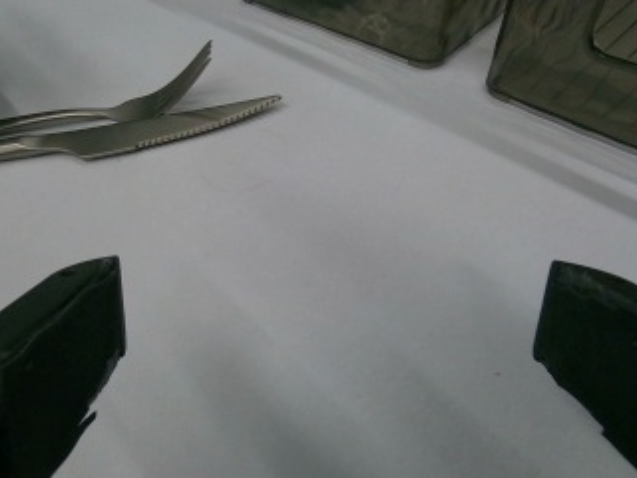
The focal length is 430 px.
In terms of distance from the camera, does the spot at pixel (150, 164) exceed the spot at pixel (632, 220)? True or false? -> True
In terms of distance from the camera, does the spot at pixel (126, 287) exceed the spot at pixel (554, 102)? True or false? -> False
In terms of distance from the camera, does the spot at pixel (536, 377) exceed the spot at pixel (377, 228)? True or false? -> False
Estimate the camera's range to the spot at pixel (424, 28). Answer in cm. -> That's 20.2 centimeters.
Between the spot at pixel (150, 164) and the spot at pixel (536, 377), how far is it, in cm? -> Straight line: 16.7 centimeters.
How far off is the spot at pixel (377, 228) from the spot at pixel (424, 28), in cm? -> About 10.5 centimeters apart.
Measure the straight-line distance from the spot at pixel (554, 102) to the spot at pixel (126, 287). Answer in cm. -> They're about 18.3 centimeters apart.
